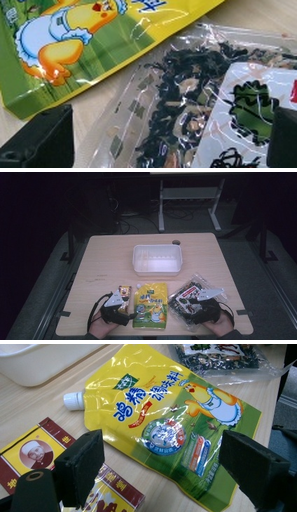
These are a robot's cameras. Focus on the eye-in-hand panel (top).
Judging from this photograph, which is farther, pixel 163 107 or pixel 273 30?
pixel 273 30

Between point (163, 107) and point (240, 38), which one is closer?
point (163, 107)

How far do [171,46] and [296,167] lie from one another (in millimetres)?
112

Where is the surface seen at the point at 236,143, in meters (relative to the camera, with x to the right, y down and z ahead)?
(0.041, 0.028, 0.128)

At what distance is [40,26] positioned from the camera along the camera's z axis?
7.49 inches

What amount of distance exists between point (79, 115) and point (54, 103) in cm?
1.8

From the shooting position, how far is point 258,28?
18.7 centimetres

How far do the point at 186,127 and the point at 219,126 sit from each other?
0.053ft

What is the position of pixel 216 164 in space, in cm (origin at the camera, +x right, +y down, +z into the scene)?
(3.1, 3.7, 12.5)

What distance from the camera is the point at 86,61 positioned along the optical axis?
17.2 centimetres

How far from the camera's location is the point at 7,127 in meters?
0.174

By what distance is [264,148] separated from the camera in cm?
12.5

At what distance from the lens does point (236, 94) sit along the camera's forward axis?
144 millimetres

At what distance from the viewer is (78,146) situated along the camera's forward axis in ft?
0.520

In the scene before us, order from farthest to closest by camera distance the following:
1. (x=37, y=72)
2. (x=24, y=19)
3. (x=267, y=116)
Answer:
(x=24, y=19) → (x=37, y=72) → (x=267, y=116)

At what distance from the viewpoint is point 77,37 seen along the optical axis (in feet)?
0.584

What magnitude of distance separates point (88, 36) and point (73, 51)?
14 millimetres

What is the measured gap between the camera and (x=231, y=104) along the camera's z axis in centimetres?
14.1

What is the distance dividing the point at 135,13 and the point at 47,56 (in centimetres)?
6.3

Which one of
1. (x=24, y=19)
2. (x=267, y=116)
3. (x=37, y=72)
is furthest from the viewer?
(x=24, y=19)

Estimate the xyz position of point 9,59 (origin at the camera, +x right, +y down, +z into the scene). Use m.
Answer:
(-0.092, -0.016, 0.183)

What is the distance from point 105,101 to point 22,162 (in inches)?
4.46
